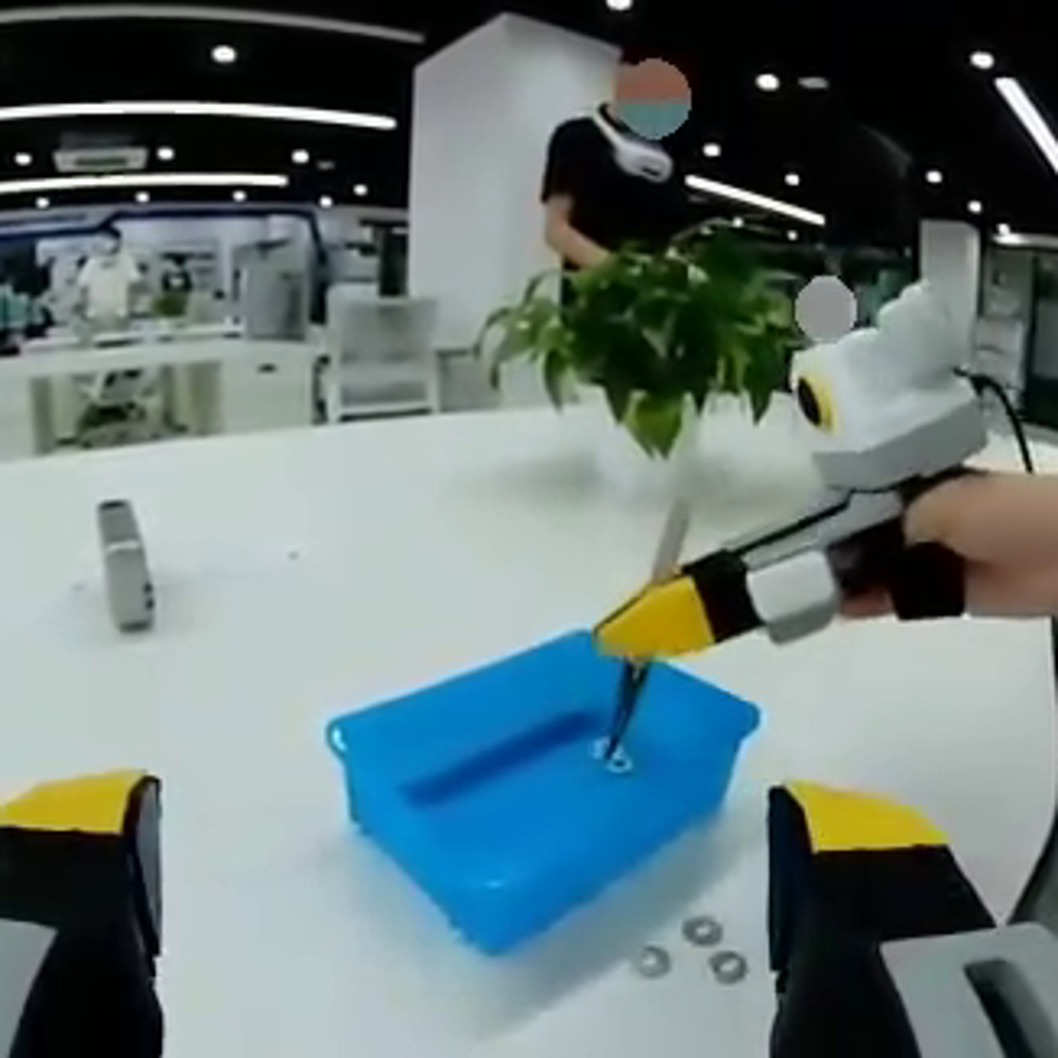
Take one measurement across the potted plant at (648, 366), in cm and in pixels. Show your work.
Real span ≈ 23.5 cm
Edge pixels: (615, 256), (674, 452)
Span in pixels = √((674 - 615)² + (452 - 256)²) = 205 px
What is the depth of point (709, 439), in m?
1.141
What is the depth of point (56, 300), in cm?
439.1
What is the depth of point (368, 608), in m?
0.510
